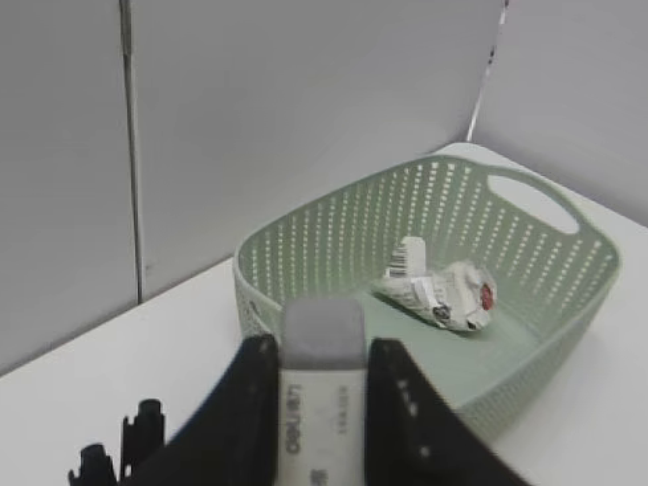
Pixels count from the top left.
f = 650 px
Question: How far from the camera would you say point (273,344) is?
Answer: 4.5 inches

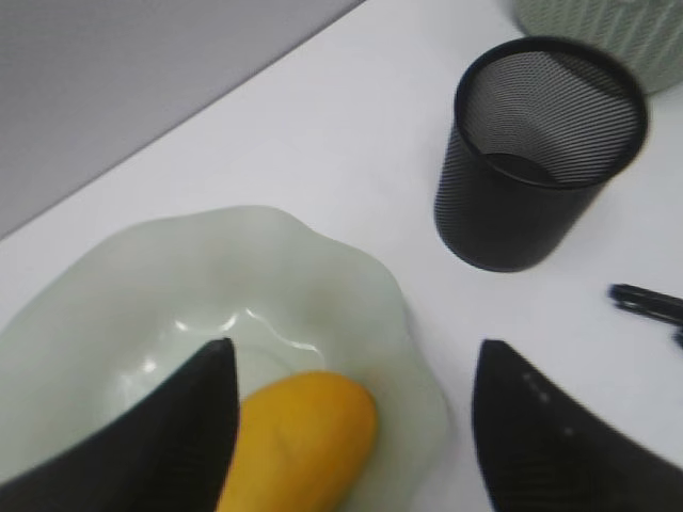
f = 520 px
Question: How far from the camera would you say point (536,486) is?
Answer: 3.3 inches

